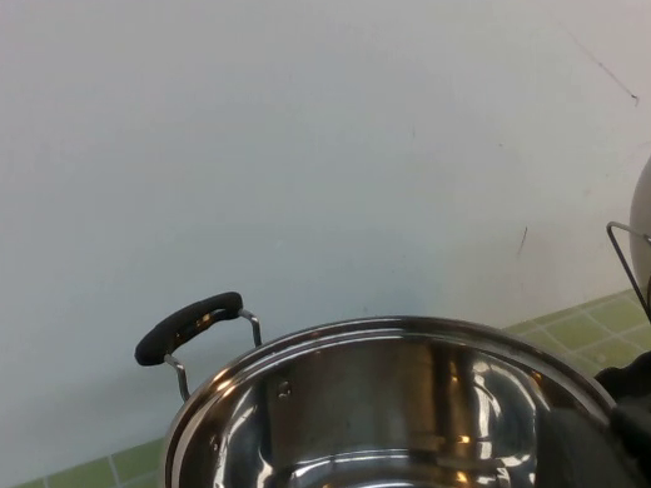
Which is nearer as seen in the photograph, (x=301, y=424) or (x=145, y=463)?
(x=301, y=424)

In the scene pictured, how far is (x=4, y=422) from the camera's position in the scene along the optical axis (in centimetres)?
57.3

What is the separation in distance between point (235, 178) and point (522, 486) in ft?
0.954

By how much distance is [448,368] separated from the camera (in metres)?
0.481

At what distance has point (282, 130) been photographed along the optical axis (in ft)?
1.852

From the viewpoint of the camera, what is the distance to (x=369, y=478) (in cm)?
49.9

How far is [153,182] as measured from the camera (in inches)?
21.33

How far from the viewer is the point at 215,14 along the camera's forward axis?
20.14 inches

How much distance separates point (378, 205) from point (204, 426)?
10.28 inches

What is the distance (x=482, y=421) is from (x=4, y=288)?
340 mm

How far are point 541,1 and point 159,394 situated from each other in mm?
436

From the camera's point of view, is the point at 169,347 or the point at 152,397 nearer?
the point at 169,347

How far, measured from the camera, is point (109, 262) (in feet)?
1.814

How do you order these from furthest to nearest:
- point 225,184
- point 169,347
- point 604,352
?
point 604,352 → point 225,184 → point 169,347

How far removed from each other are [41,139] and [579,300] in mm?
520

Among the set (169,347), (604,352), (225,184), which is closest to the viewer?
(169,347)

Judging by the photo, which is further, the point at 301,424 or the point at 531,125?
the point at 531,125

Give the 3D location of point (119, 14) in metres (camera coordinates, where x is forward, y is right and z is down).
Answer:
(0.489, -0.132, -0.147)

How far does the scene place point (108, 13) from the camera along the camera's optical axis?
486mm

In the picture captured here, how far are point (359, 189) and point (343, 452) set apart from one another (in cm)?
21.4

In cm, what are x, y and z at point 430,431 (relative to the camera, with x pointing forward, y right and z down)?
(49.6, 6.9, 12.3)

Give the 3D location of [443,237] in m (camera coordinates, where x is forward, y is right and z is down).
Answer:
(0.661, 0.103, -0.006)

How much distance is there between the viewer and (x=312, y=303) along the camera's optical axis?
0.638 meters
